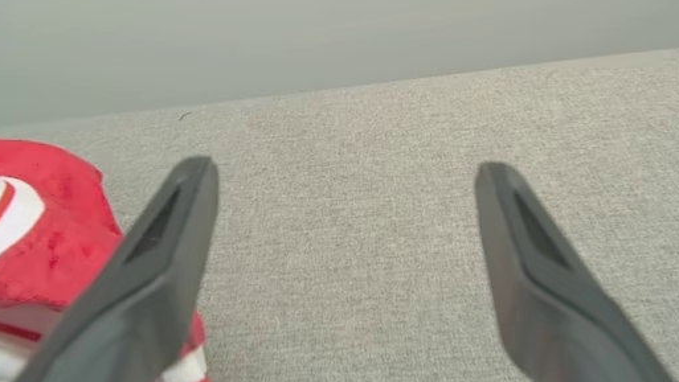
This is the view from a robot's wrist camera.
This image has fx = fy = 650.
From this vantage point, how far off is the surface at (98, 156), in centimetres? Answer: 39.8 centimetres
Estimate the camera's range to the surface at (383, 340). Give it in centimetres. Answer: 25.3 centimetres
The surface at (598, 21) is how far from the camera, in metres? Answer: 0.613 metres
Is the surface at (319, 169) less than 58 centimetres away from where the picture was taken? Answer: yes
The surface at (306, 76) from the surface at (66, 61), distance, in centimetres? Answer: 25.8 centimetres
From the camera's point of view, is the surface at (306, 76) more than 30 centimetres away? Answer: yes
